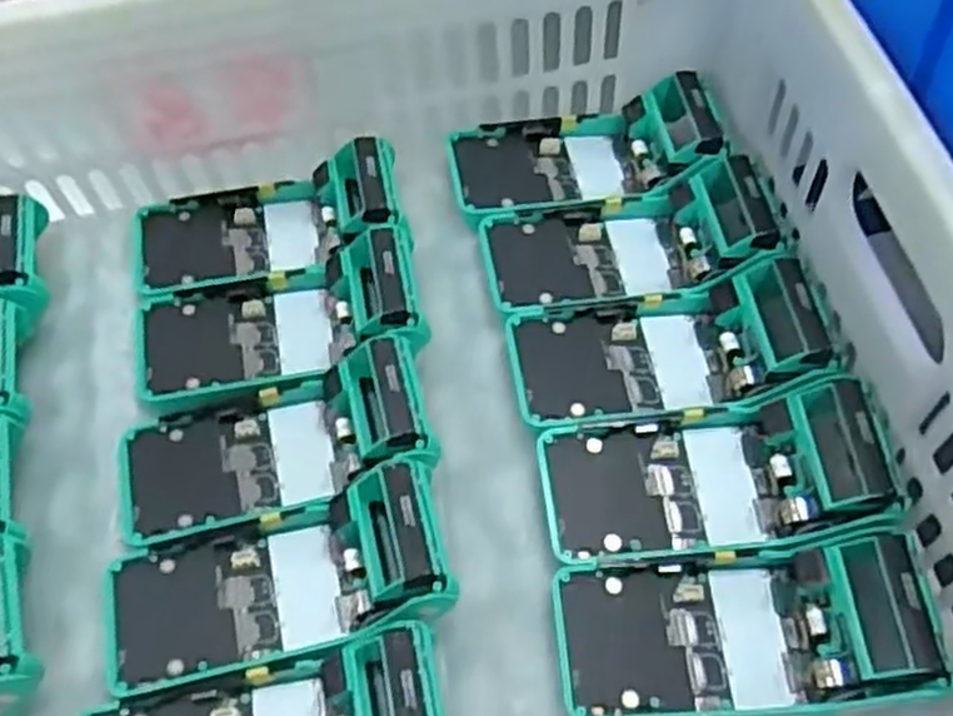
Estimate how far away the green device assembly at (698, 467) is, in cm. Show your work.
Edge pixels: (545, 516), (886, 449)
Real size ~ 17.4 cm
Size in the image = sqrt((886 - 545)**2 + (516 - 449)**2) = 348 px
Focal length ~ 900 px
Distance = focal length * real size / size in the image = 900 * 17.4 / 348 = 45.0 cm
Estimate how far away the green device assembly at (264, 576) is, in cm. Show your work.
Edge pixels: (111, 630), (436, 529)
Real size ~ 16.7 cm
Size in the image = sqrt((436 - 111)**2 + (630 - 529)**2) = 340 px
Distance = focal length * real size / size in the image = 900 * 16.7 / 340 = 44.2 cm
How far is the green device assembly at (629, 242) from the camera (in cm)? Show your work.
Edge pixels: (491, 280), (770, 204)
Real size ~ 16.9 cm
Size in the image = sqrt((770 - 491)**2 + (280 - 204)**2) = 289 px
Distance = focal length * real size / size in the image = 900 * 16.9 / 289 = 52.6 cm
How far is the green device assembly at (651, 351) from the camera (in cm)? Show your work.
Edge pixels: (516, 386), (821, 312)
Real size ~ 17.1 cm
Size in the image = sqrt((821 - 516)**2 + (386 - 312)**2) = 314 px
Distance = focal length * real size / size in the image = 900 * 17.1 / 314 = 49.0 cm
